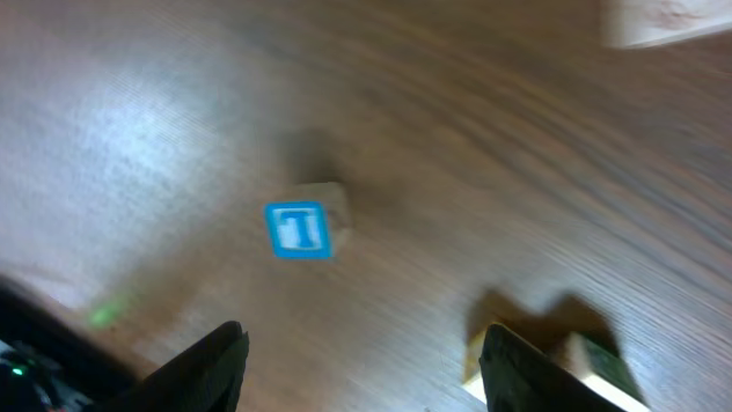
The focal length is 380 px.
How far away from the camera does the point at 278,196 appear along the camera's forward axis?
8.44 inches

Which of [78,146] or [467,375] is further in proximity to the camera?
[78,146]

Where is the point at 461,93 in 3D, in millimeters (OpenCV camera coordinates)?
(43, -51, 168)

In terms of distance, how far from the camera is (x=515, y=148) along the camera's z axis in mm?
170

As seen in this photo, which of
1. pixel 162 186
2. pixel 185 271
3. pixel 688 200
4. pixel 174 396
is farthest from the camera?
pixel 185 271

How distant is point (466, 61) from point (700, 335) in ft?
0.553

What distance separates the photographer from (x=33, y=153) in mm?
258

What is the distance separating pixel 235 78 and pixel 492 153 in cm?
13.6

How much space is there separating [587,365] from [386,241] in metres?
0.112

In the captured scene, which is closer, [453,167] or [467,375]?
[453,167]

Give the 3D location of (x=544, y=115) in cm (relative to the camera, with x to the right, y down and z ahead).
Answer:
(7.7, -3.9, 16.2)

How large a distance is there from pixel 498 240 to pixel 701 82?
0.326 feet

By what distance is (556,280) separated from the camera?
0.614 feet

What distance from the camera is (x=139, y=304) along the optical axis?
0.939ft

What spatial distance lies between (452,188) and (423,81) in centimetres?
5.2

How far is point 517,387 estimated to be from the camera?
7.5cm

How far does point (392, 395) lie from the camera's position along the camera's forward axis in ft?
0.808

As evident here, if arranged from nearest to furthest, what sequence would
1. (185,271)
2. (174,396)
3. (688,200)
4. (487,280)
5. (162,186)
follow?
(174,396), (688,200), (487,280), (162,186), (185,271)

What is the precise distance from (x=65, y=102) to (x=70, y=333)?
0.217m

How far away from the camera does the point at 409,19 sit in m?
0.163

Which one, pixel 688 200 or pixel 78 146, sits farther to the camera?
pixel 78 146

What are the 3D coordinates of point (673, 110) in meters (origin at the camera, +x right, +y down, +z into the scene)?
(0.122, -0.038, 0.149)

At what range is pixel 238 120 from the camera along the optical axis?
204 mm
